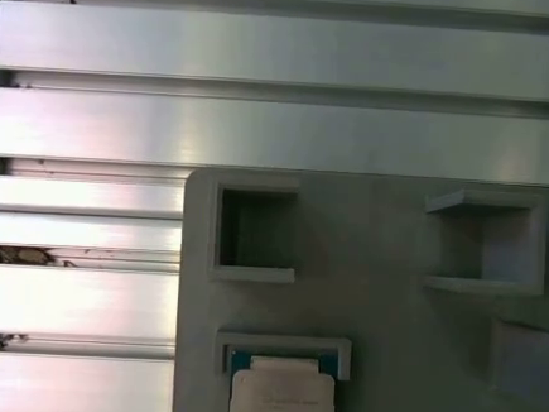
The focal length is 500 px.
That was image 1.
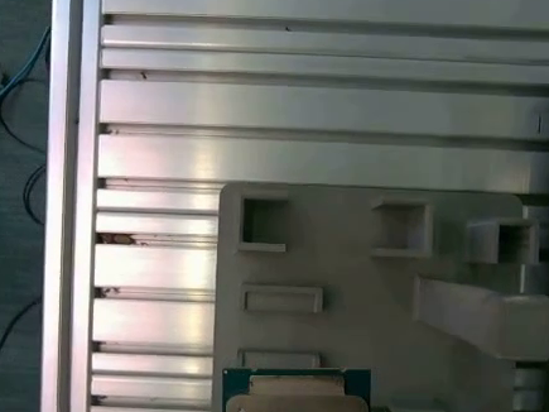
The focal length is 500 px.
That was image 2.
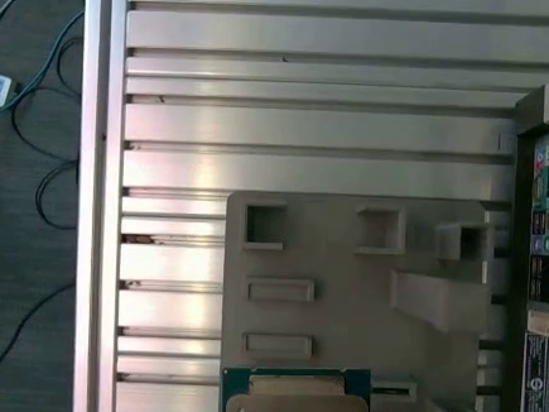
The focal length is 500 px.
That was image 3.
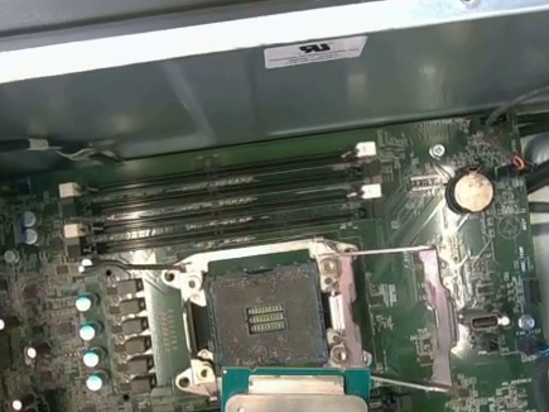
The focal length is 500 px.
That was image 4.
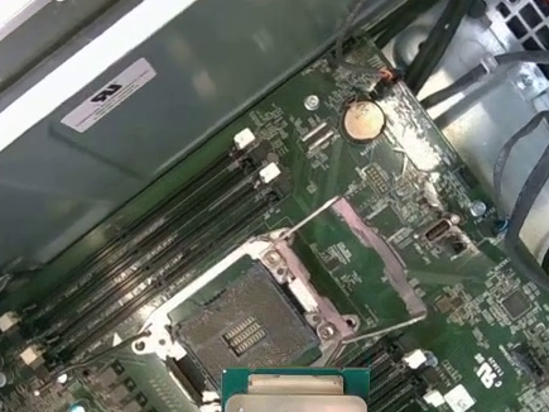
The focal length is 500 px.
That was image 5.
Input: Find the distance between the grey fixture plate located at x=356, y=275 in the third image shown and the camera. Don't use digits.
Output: forty-two centimetres
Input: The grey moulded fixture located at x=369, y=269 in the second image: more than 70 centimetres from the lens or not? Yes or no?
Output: no
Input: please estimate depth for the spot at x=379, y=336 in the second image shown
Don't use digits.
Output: thirty-five centimetres
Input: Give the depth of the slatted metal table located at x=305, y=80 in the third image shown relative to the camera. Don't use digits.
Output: forty-four centimetres
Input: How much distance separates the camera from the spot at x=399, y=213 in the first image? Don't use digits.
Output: twenty-two centimetres
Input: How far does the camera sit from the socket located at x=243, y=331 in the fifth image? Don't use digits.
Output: twenty-five centimetres
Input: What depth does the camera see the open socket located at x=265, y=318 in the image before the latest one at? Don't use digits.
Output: twenty-six centimetres
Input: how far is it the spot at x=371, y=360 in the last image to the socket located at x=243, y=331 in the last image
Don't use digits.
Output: seven centimetres
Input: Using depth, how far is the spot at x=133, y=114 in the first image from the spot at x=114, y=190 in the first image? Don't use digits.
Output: four centimetres
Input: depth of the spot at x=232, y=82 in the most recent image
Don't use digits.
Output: twenty-two centimetres
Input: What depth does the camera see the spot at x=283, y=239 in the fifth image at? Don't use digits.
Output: twenty-five centimetres
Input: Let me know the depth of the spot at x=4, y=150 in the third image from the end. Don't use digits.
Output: one hundred twenty-four centimetres
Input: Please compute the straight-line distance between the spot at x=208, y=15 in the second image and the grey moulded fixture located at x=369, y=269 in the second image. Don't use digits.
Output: twenty-two centimetres
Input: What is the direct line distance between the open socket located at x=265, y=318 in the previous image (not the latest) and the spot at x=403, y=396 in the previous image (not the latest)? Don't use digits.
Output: eight centimetres
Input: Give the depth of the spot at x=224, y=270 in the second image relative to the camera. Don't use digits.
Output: thirty-five centimetres
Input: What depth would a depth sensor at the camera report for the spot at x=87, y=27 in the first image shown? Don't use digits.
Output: twenty-three centimetres
